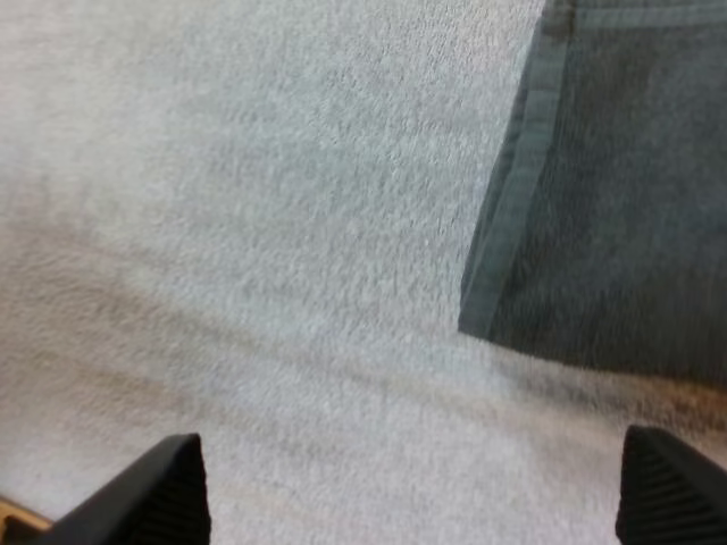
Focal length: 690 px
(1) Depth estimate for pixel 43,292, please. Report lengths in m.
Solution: 0.489 metres.
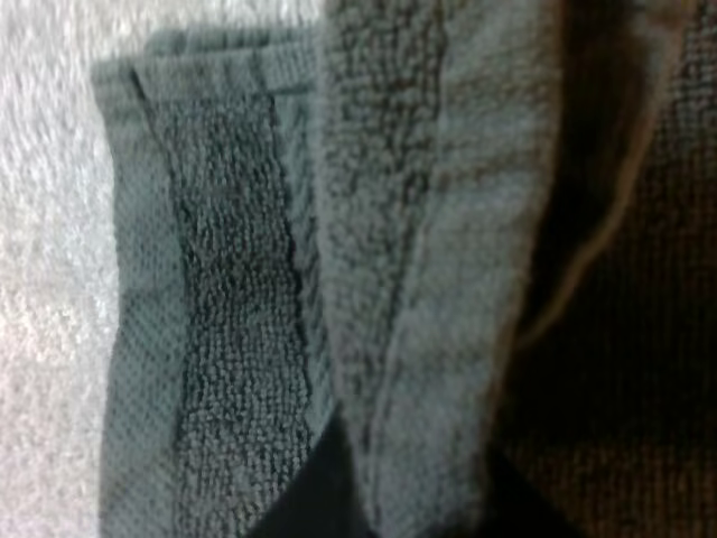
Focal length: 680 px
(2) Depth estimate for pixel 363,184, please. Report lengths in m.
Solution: 0.099 metres.
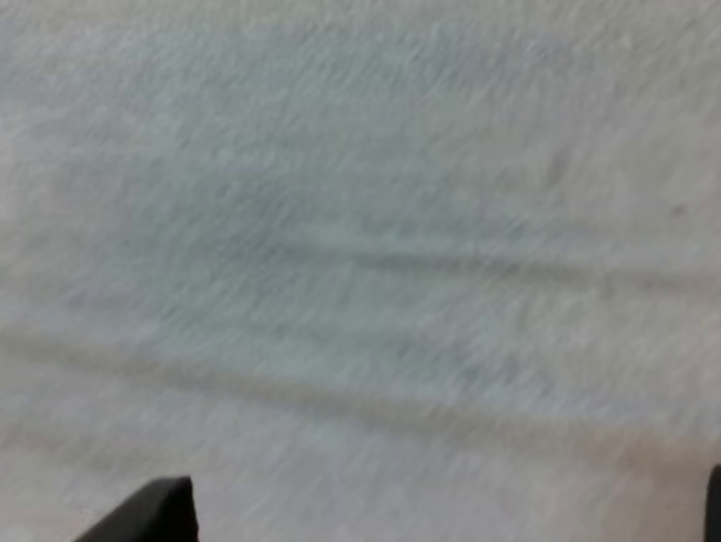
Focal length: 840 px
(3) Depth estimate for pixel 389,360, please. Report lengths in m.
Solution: 0.402 metres.
